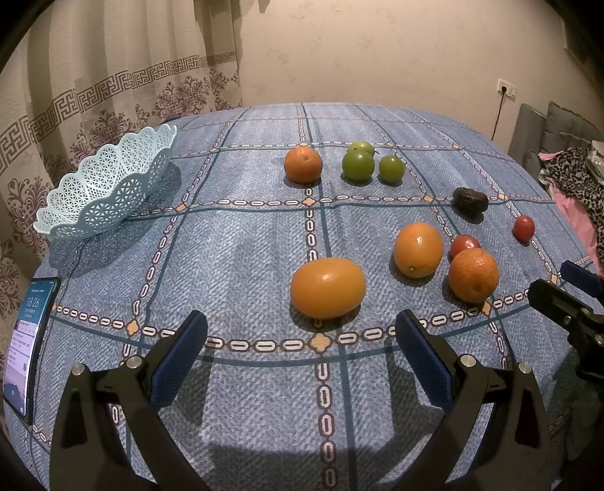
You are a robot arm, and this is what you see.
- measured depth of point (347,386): 107 mm.
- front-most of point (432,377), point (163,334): Point (432,377).
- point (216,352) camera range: 121 mm.
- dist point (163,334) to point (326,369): 103 mm.
